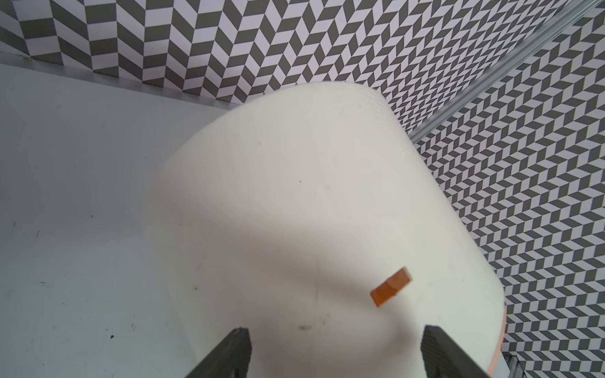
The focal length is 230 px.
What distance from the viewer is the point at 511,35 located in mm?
511

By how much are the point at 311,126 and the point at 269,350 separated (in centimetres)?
10.5

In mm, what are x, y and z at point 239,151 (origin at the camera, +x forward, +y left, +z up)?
(115, 30, 17)

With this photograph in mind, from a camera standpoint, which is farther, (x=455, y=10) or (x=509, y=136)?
(x=509, y=136)

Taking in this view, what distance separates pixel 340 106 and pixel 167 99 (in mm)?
317

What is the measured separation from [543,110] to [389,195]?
0.72m

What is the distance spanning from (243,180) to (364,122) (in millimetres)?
79

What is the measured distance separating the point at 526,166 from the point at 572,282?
11.35 inches

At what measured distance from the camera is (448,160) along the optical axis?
0.71 meters

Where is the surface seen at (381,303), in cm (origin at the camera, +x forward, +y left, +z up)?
(9.7, -3.5, -4.8)

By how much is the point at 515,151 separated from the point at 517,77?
179 millimetres

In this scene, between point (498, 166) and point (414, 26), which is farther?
point (498, 166)

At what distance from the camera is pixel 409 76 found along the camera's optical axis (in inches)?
20.68

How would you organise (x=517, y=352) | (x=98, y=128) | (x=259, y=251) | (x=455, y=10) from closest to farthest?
(x=259, y=251), (x=98, y=128), (x=455, y=10), (x=517, y=352)

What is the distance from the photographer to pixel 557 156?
1.698ft

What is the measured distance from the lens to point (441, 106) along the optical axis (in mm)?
694

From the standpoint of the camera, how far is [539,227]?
1.794ft

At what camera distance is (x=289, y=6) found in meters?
0.32

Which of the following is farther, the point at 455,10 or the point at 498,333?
the point at 455,10

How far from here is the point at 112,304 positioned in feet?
0.75

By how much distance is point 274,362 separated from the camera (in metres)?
0.10

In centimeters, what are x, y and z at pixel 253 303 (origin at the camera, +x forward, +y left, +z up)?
(10.7, 2.3, -5.1)

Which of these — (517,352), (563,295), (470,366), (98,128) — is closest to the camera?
(470,366)
